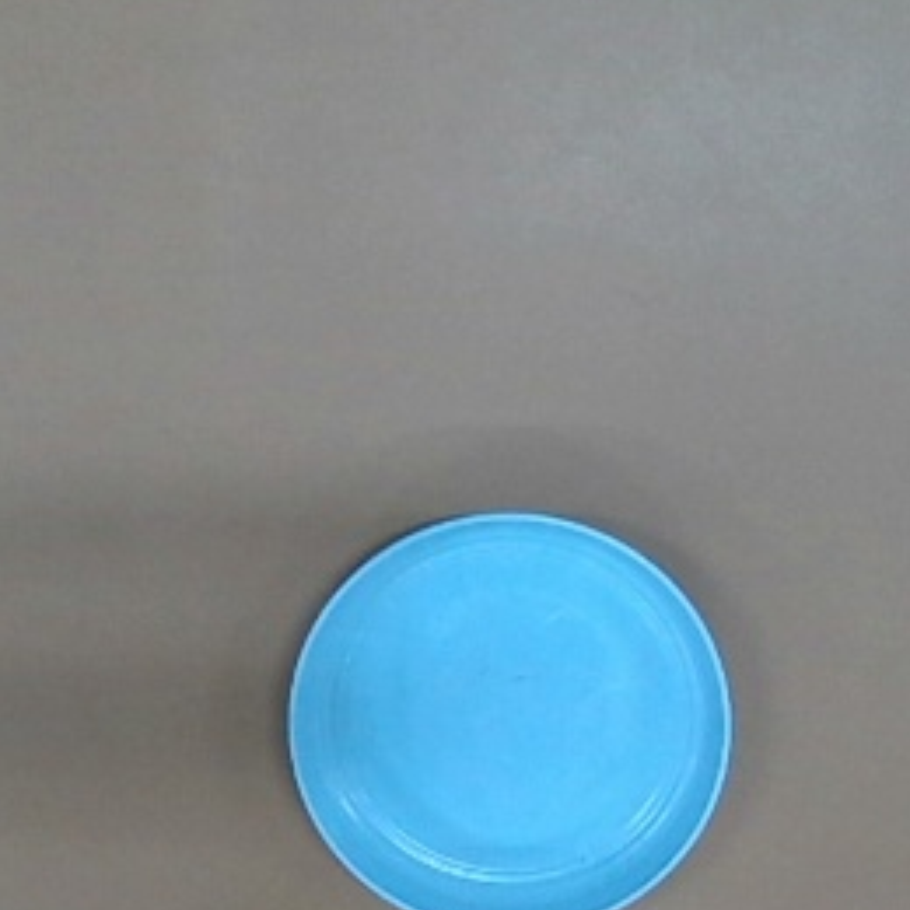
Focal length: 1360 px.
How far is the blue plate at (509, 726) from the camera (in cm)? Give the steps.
Physical size ~ 19.6 cm
Opposite edges: (292, 724), (729, 724)
Apparent size = 729 - 292 = 437 px
Distance from the camera = focal length * physical size / apparent size = 1360 * 19.6 / 437 = 61.0 cm
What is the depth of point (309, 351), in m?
0.606
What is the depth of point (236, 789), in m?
0.642
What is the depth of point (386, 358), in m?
0.606
